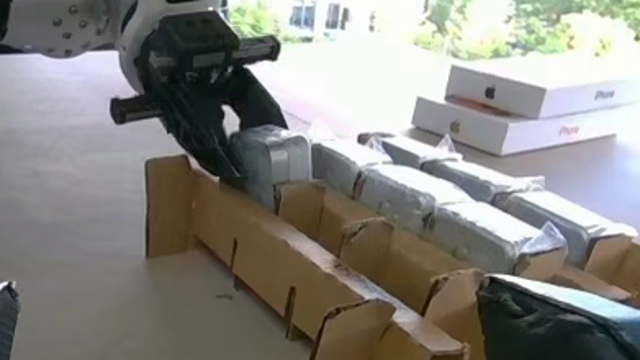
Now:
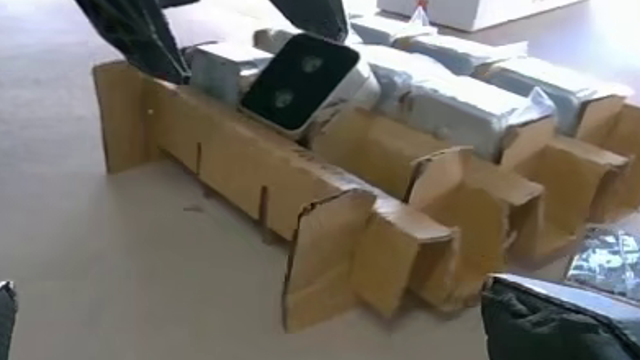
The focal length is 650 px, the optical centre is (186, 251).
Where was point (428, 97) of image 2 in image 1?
[449, 219]
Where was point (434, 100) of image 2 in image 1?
[455, 223]
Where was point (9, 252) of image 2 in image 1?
[51, 320]
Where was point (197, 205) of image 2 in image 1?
[228, 294]
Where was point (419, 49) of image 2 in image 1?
[445, 174]
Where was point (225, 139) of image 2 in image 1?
[260, 238]
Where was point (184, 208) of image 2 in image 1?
[215, 296]
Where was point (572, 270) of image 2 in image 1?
out of view
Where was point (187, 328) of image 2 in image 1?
out of view
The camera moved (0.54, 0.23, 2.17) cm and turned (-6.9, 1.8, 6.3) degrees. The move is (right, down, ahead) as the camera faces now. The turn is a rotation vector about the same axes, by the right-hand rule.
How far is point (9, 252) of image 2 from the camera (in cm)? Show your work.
Same point in image 1: (51, 320)
Lens distortion: small
Corrected for the turn = (51, 320) rotated by (6.9, -1.8, -6.3) degrees = (35, 257)
Shift in x = 35 - 9 = 26 px
Pixels from centre = 35 - 186 = -151 px
Depth = (focal length * move right - pixels from centre * move ahead) / shift = (650 * 0.54 - (-151) * 2.17) / 26 = (351 - (-327.67)) / 26 = 678.67 / 26 = 26.1 cm
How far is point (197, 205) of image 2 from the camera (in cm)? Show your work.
Same point in image 1: (228, 294)
Lens distortion: small
Corrected for the turn = (228, 294) rotated by (6.9, -1.8, -6.3) degrees = (208, 212)
Shift in x = 208 - 197 = 11 px
Pixels from centre = 208 - 186 = 22 px
Depth = (focal length * move right - pixels from centre * move ahead) / shift = (650 * 0.54 - 22 * 2.17) / 11 = (351 - 47.74) / 11 = 303.26 / 11 = 27.6 cm
